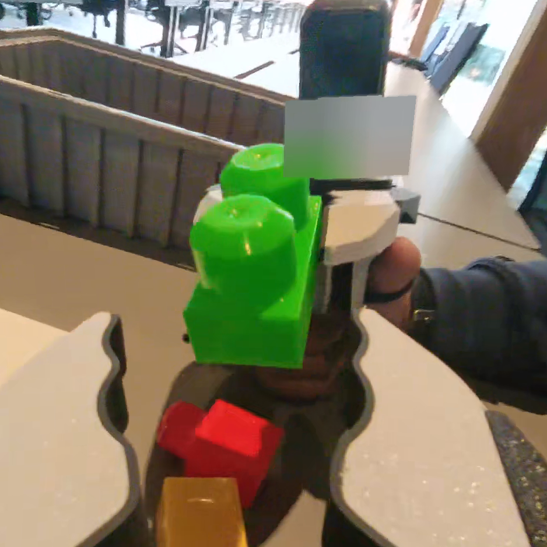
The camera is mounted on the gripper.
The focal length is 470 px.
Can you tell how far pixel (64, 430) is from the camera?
3.1 inches.

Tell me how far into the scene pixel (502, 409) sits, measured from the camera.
13.6 inches.

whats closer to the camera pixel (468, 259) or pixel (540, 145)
Pixel (468, 259).

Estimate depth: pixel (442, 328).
13.5 inches.

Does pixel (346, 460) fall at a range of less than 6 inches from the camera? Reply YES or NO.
YES.

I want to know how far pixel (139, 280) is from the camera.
14.4 inches.

